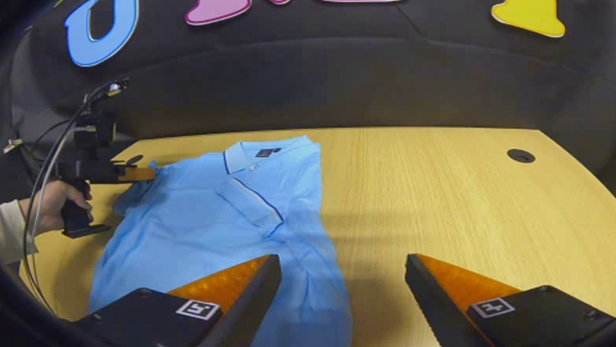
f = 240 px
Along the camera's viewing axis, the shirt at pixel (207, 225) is 31.3 centimeters out.
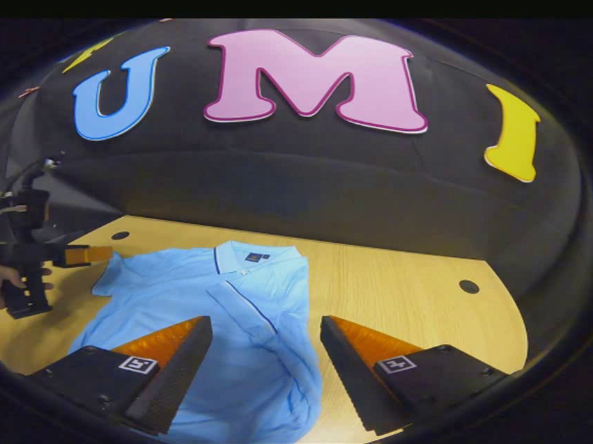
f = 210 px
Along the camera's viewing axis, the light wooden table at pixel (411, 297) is 34.7 centimeters out.
